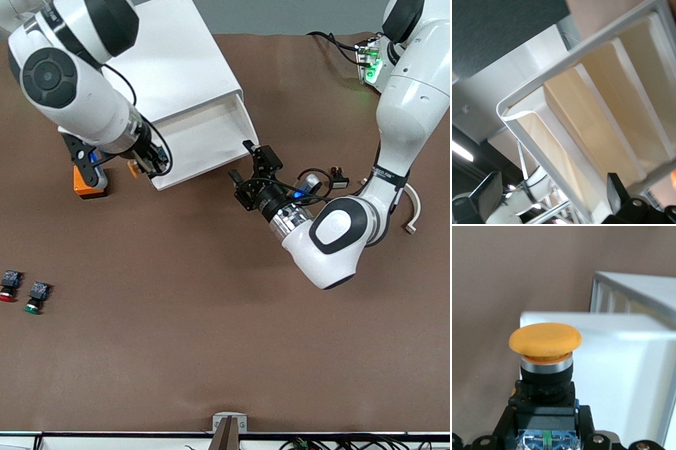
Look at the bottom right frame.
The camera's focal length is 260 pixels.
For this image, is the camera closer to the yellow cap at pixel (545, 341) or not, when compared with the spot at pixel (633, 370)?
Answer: yes
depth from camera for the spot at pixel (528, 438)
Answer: 14.7 centimeters
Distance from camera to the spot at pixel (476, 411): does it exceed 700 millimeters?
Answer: no
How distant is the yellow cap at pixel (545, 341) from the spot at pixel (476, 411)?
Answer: 46.2 centimeters
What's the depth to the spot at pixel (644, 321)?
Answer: 23.1 centimeters
